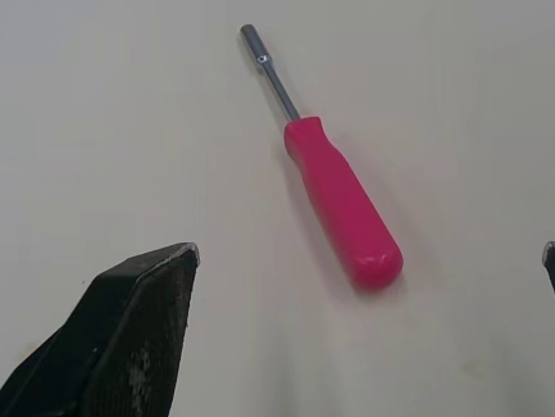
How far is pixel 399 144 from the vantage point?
9.14 inches

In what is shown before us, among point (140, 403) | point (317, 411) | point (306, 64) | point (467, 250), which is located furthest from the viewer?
point (306, 64)

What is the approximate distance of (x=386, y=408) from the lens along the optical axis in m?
0.164

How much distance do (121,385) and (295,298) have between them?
0.126m

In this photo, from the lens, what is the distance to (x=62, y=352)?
0.064m

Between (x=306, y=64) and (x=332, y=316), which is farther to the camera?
(x=306, y=64)

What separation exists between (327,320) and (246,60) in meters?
0.152

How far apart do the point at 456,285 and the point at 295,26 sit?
177 mm

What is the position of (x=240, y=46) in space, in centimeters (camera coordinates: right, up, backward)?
(-1.9, 8.8, -27.9)

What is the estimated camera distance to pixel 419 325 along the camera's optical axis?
0.180m

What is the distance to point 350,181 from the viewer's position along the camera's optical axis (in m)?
0.198

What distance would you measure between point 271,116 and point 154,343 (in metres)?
0.180

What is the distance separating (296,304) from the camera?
0.188 metres

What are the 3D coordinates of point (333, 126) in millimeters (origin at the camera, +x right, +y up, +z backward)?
(28, 39, -241)

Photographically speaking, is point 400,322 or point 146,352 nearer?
point 146,352

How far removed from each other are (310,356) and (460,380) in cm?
5.2

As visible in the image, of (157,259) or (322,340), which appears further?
(322,340)

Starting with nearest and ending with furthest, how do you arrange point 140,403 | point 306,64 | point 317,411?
point 140,403
point 317,411
point 306,64

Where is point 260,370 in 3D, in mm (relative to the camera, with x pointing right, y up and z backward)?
(-5, -55, -174)

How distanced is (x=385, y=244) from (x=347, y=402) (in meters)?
0.055

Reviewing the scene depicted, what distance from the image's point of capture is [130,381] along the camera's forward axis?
0.070 meters

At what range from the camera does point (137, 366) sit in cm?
7.2

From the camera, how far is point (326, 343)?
17.9 cm
